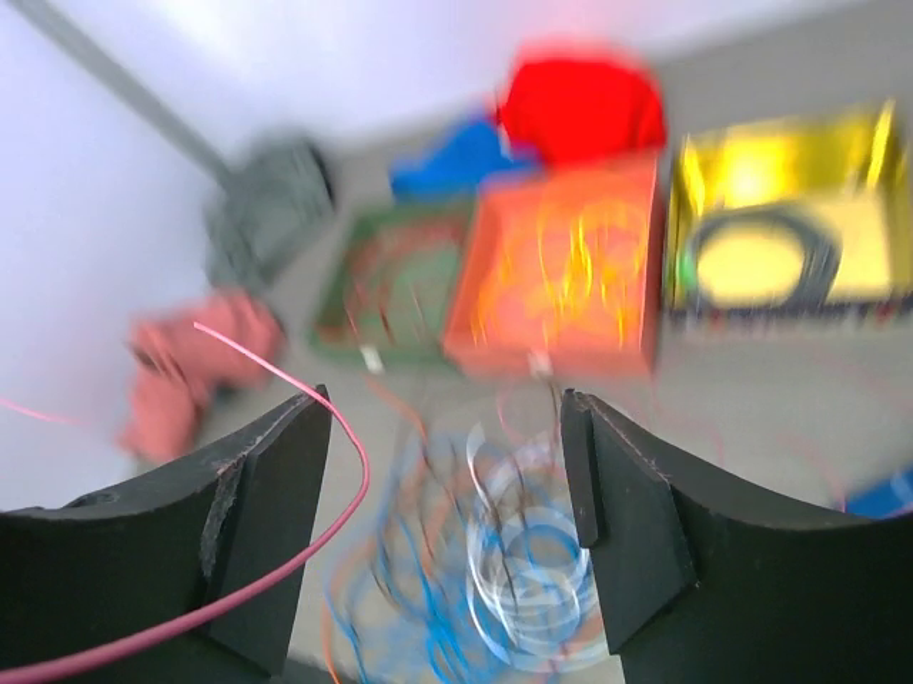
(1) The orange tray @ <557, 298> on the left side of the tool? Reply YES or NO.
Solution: NO
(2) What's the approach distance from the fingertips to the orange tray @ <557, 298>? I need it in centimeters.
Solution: 30.5 centimeters
